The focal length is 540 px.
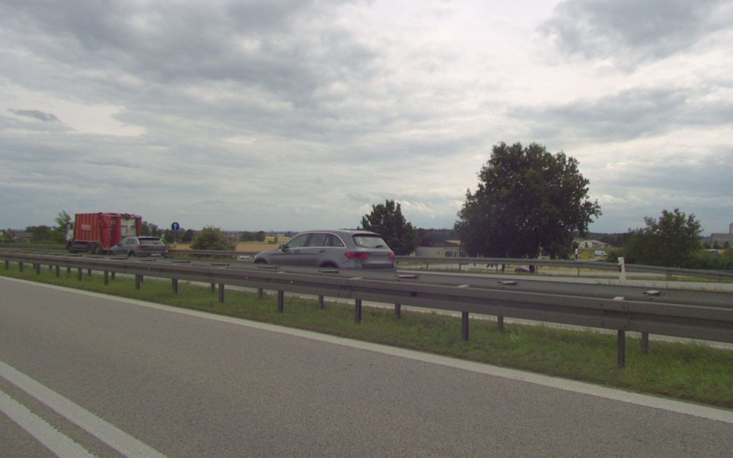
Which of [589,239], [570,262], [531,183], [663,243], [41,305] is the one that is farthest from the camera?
[663,243]

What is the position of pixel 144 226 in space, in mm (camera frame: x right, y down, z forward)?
(-17368, -156, 42968)

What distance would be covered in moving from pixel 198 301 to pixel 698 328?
976 cm

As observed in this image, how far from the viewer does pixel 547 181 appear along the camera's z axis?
39.8 metres

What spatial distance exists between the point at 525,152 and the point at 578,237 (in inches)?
315

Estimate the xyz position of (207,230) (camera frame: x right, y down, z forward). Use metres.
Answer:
(-22.16, 0.11, 75.99)

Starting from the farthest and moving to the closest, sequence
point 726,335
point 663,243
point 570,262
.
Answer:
1. point 663,243
2. point 570,262
3. point 726,335

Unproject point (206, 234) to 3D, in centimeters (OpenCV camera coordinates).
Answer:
(-2206, 79, 7555)

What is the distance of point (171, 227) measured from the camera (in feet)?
151

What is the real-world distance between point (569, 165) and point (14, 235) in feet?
237

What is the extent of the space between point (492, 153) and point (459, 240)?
7014 mm

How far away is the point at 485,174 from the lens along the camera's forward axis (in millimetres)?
40534

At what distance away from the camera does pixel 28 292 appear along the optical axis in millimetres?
14124

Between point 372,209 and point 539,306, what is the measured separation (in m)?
61.7

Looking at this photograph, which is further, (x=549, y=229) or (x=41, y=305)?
(x=549, y=229)

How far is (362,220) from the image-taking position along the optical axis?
6766 cm

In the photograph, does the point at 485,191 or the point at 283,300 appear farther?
the point at 485,191

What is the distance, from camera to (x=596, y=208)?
3967 cm

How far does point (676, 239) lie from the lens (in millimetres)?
63441

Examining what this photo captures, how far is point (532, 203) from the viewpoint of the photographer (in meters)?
37.2

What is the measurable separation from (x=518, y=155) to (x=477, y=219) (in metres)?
5.59

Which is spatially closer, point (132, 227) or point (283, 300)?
point (283, 300)

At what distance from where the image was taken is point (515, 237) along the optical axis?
132 feet
